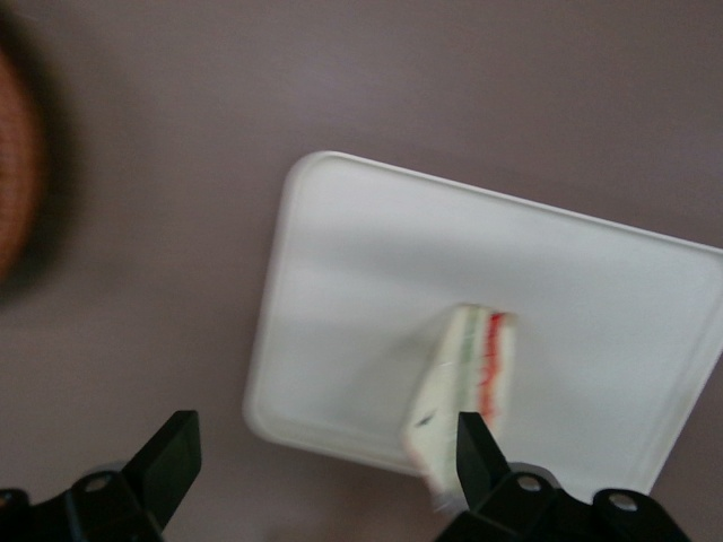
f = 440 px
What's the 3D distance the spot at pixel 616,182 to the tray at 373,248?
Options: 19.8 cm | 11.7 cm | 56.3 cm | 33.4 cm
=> 19.8 cm
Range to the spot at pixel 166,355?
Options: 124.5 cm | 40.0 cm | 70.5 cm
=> 40.0 cm
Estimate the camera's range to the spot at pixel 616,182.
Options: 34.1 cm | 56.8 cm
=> 34.1 cm
